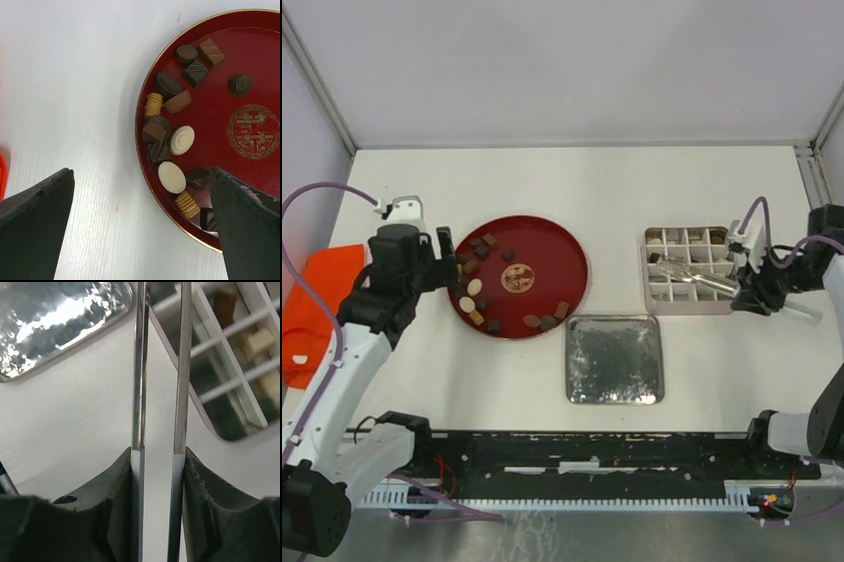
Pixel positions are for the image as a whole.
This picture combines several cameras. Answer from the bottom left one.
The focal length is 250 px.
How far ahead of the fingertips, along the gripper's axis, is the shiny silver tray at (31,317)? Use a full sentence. Moving straight along its axis, the tool tip reaches the level of the shiny silver tray at (31,317) after 18.0 cm.
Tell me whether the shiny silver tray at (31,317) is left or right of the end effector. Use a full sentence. Aligning the TCP with the shiny silver tray at (31,317) requires a shift to the left.
